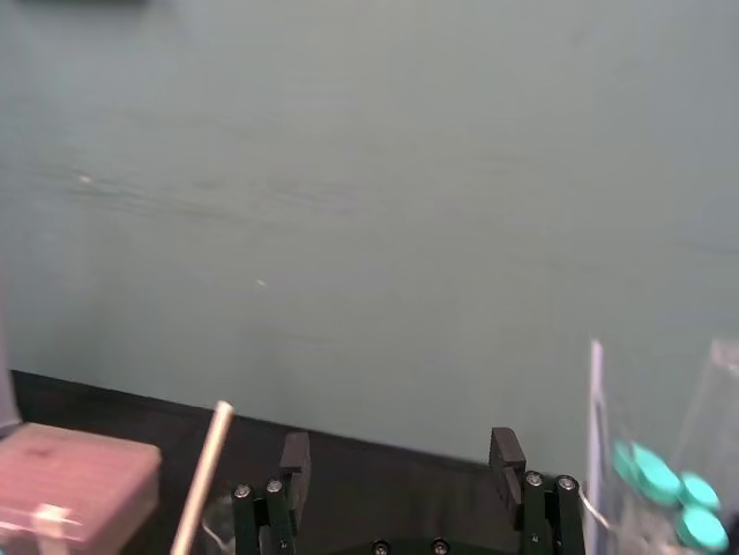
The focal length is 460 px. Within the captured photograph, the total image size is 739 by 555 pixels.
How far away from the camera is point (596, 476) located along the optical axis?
31.6cm

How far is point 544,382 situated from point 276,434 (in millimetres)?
445

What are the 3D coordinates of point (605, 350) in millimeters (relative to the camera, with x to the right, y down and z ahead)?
(354, 101, 691)

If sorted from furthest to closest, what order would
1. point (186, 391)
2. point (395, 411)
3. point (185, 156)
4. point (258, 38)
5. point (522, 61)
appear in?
point (186, 391) > point (395, 411) > point (185, 156) > point (258, 38) > point (522, 61)

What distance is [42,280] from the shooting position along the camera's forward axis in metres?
0.827

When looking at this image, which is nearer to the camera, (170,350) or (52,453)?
(52,453)

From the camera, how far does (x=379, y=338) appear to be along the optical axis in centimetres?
74.9

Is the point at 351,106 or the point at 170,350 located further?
the point at 170,350

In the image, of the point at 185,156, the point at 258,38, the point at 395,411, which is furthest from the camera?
the point at 395,411

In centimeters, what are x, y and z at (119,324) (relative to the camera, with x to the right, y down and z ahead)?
(-46.7, 7.2, 82.8)

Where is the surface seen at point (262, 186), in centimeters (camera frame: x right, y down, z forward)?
(-17.4, -15.3, 71.0)

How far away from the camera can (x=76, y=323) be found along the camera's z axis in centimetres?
84.2

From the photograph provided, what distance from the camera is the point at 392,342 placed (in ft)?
2.450

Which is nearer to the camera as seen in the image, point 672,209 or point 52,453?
point 52,453

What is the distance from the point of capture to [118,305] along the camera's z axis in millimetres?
817

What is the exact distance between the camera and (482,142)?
0.640 meters

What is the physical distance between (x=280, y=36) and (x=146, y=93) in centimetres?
23.2

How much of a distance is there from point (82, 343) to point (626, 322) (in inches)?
37.29

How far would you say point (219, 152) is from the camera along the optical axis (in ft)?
2.314

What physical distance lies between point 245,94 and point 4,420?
50.7cm

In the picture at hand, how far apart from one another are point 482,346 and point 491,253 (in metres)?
0.150

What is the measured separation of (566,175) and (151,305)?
2.335 feet

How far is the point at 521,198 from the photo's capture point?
0.650 m
